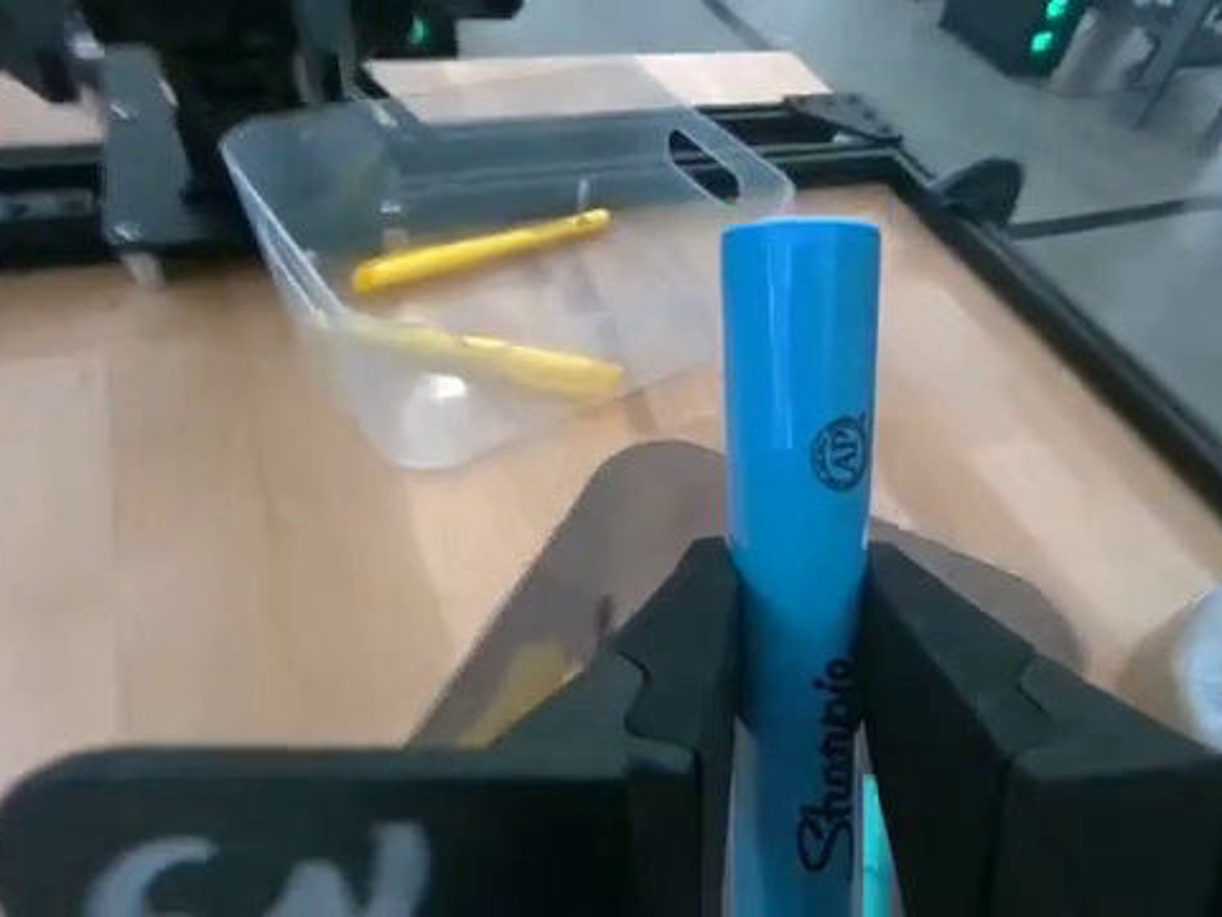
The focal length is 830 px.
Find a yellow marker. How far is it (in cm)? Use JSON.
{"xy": [413, 266], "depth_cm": 37.8}
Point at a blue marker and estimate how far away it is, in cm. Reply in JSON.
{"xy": [798, 263], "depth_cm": 8.5}
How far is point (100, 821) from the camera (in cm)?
3.7
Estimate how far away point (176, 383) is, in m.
0.328
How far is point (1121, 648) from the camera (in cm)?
32.5
